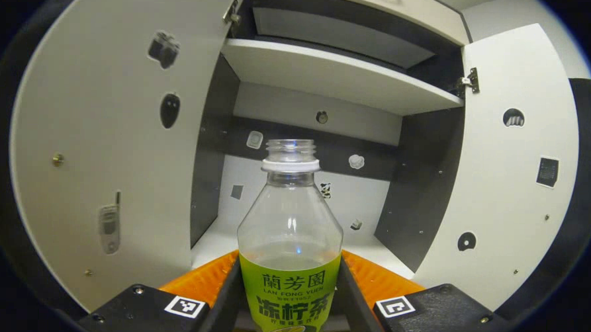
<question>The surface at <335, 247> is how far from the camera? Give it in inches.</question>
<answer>4.4 inches</answer>
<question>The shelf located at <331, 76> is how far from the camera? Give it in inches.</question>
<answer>15.3 inches</answer>
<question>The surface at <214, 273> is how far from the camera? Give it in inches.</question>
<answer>4.1 inches</answer>
